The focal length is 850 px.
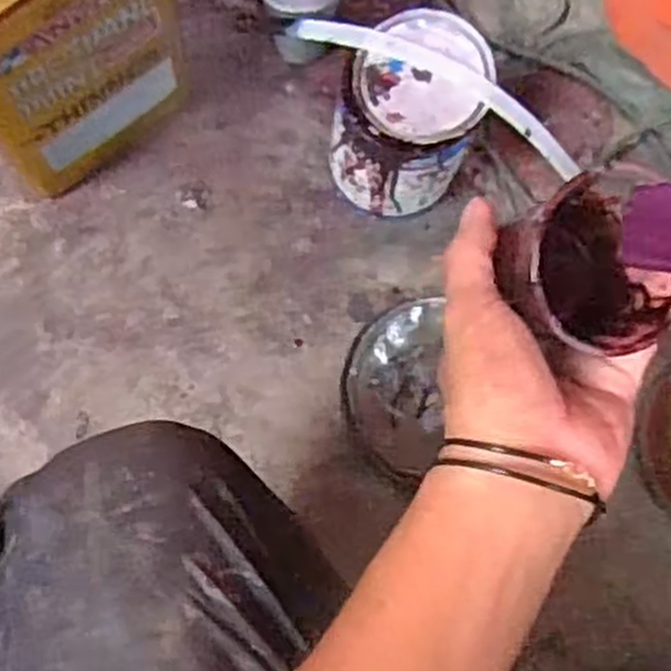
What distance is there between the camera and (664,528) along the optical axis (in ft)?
2.232

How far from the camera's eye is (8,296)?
26.76 inches

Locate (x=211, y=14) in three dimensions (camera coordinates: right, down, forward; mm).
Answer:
(-108, -268, 744)

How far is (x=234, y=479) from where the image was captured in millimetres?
399

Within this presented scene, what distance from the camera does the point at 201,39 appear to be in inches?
29.17

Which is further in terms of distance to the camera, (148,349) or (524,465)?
(148,349)

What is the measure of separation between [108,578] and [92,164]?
443 mm

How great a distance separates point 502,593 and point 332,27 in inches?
16.70

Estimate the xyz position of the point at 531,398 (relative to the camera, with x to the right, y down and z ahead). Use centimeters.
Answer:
(7.7, 2.7, 35.2)

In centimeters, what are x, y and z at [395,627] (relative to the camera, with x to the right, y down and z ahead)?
(2.2, 10.9, 31.2)

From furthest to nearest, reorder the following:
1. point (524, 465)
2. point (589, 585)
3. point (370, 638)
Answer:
1. point (589, 585)
2. point (524, 465)
3. point (370, 638)

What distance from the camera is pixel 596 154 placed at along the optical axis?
2.416ft

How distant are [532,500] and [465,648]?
0.214ft

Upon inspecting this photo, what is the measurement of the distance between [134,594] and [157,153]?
0.462 m

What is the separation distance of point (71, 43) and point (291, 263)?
9.64 inches

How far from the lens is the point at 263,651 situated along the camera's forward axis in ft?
1.157

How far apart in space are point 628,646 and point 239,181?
18.98 inches

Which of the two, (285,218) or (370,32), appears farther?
(285,218)

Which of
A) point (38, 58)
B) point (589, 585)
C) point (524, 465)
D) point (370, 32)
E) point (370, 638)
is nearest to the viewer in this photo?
point (370, 638)

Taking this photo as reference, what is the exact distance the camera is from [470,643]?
12.21 inches

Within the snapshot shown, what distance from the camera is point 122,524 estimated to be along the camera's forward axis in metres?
0.349

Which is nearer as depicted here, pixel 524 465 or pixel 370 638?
pixel 370 638

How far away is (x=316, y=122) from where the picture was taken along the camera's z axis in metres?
0.729
